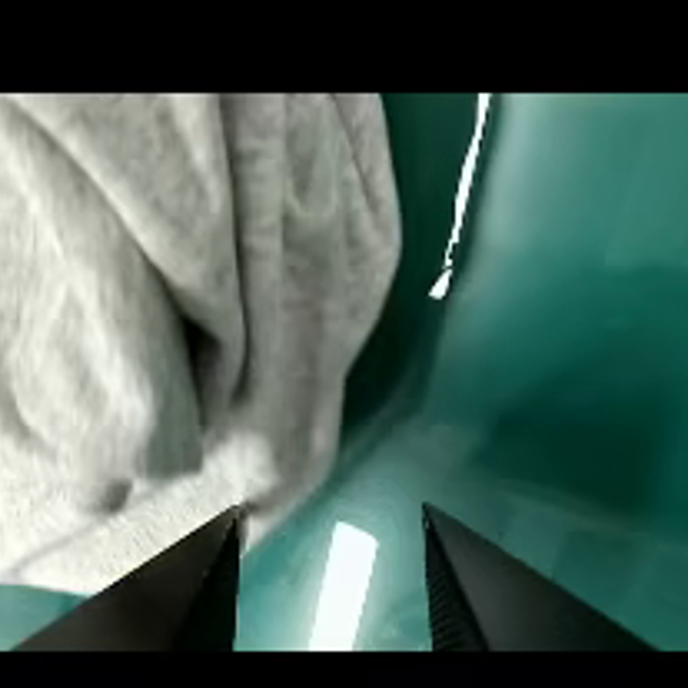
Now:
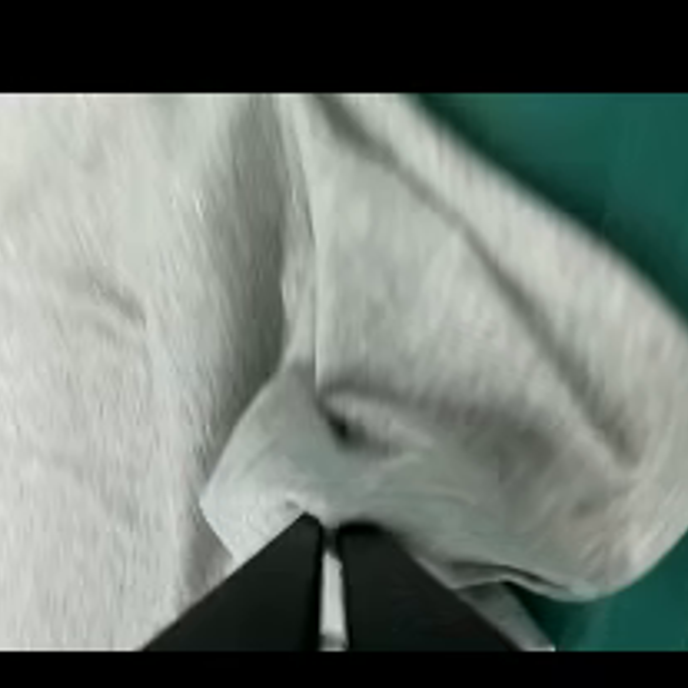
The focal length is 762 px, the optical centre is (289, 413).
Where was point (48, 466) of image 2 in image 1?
out of view
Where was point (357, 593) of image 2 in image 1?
on the gripper
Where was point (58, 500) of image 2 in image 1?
out of view
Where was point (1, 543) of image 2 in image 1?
out of view
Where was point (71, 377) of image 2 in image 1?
out of view
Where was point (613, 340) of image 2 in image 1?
out of view
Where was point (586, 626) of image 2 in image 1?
out of view
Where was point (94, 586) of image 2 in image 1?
out of view
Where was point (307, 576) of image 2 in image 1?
on the gripper
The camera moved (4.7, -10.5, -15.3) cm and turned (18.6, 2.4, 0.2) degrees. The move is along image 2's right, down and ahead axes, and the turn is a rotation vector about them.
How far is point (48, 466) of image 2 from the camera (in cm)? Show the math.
Same point in image 1: out of view, so can't triangulate
Depth by eye ≈ 29.8 cm
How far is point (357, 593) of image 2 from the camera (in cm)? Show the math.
Same point in image 1: it moves with the camera, so can't triangulate
Depth by eye ≈ 12.9 cm
